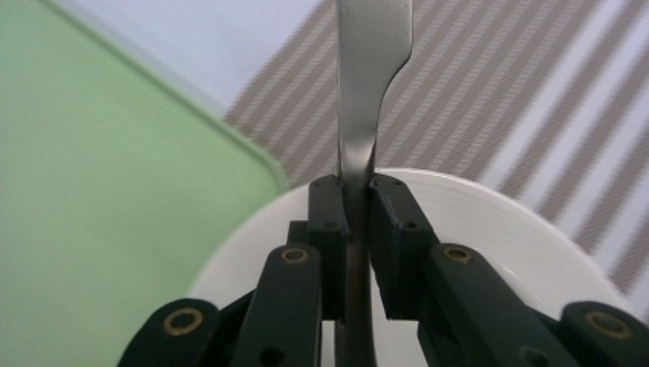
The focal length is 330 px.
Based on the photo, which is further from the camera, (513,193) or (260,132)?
(260,132)

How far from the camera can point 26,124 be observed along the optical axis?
0.769 feet

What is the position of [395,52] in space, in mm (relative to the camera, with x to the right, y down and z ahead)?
(21, -38, 96)

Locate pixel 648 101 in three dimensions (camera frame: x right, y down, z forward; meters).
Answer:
(0.184, -0.046, 0.188)

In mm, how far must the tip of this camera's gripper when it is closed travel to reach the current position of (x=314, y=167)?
92

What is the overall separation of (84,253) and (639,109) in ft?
1.120

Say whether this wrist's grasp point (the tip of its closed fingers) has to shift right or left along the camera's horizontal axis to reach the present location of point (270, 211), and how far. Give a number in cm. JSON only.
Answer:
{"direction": "left", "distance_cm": 3.5}

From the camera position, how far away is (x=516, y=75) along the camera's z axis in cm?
20.0

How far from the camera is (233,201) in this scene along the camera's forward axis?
0.204 meters

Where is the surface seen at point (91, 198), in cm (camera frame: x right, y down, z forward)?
(-15.3, 1.0, 21.6)

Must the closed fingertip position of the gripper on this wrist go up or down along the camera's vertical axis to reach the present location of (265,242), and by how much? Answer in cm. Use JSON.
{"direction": "down", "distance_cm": 2.3}

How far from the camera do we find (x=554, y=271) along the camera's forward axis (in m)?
0.147

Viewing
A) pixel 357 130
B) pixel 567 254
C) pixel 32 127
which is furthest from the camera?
pixel 32 127

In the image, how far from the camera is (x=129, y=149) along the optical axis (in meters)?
0.221

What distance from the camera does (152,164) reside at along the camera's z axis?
0.216 meters

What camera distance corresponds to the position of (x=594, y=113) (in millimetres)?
190

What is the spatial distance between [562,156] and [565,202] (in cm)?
2.6

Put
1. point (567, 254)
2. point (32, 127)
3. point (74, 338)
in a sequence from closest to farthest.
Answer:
1. point (567, 254)
2. point (74, 338)
3. point (32, 127)

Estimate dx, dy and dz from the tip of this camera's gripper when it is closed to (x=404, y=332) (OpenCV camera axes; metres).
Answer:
(0.033, 0.071, 0.059)

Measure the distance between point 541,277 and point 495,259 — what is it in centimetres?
2.0

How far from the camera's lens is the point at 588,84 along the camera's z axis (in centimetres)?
19.4

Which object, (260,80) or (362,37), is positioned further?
(260,80)

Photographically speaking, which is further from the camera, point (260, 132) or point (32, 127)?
point (32, 127)

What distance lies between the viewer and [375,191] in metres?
0.095

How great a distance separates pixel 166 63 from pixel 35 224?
0.449ft

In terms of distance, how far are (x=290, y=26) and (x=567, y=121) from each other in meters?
0.181

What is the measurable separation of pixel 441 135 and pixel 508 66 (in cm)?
6.1
